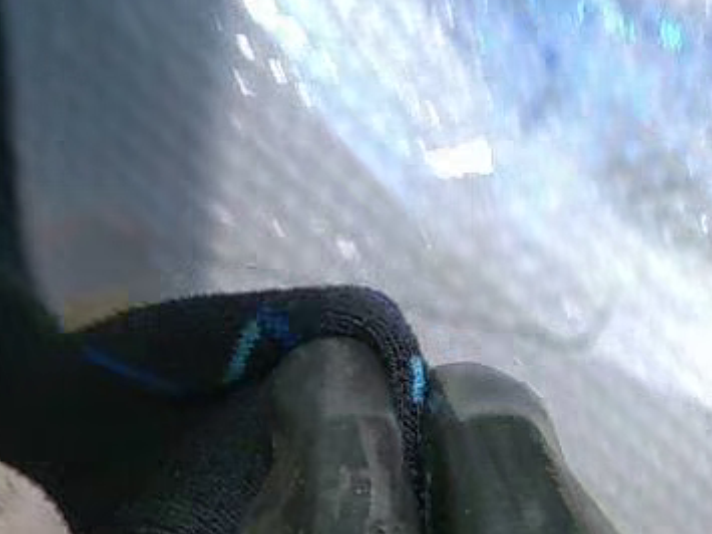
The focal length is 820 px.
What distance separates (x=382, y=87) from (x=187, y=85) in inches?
1.98

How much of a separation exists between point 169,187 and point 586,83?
113 millimetres

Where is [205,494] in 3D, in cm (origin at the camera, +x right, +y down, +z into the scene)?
(-1.8, 2.7, 9.4)

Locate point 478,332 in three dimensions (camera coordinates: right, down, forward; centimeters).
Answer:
(3.4, 1.8, 22.8)

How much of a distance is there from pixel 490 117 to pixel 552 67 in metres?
0.020

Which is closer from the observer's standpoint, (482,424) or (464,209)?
(482,424)

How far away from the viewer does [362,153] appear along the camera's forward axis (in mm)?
216

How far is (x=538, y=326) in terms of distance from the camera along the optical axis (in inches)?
8.99

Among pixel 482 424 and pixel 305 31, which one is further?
pixel 305 31

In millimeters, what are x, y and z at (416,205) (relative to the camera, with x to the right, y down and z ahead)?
(16, -16, 219)

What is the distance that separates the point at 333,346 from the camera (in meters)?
0.089

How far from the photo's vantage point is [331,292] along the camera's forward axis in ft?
0.335

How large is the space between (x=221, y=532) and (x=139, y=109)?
149 mm

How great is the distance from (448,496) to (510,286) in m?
0.162

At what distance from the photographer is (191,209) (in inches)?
8.72

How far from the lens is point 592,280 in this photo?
8.89 inches

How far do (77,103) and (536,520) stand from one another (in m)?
0.183

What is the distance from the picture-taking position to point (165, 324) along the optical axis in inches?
4.68

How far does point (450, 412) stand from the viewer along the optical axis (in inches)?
3.05

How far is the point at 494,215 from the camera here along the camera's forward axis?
22.0cm
